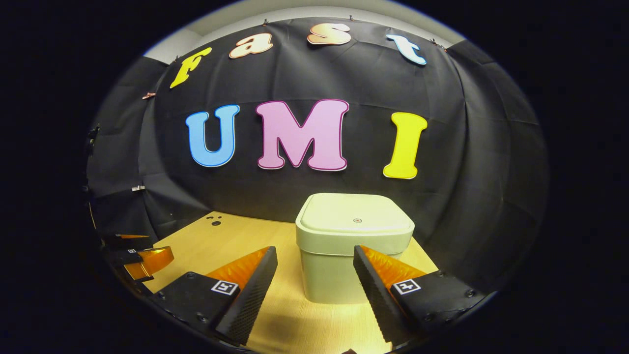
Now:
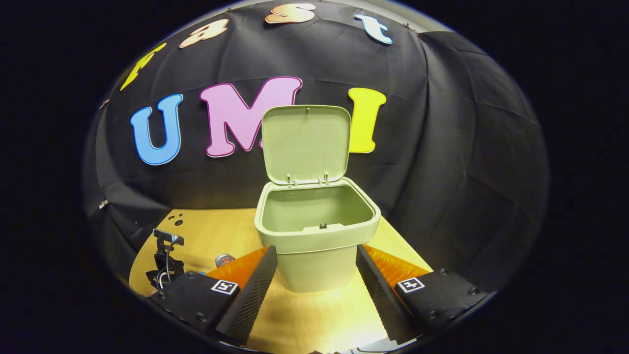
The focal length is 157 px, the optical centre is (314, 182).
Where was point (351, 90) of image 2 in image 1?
[393, 115]
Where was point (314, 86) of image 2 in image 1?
[359, 110]
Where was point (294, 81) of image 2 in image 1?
[341, 104]
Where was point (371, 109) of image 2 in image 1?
[413, 134]
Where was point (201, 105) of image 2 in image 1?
[256, 118]
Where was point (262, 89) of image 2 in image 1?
[312, 110]
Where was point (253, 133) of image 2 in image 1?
[303, 151]
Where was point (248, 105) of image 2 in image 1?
[300, 124]
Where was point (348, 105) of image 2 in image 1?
[391, 129]
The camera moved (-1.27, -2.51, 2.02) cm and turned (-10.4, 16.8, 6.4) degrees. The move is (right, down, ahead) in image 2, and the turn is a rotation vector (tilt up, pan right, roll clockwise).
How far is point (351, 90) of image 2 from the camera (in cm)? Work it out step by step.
In image 1: (393, 115)
Lens distortion: too large to triangulate
Estimated depth ~ 45.7 cm
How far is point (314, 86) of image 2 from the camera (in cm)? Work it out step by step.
In image 1: (359, 110)
Lens distortion: too large to triangulate
Estimated depth ~ 43.2 cm
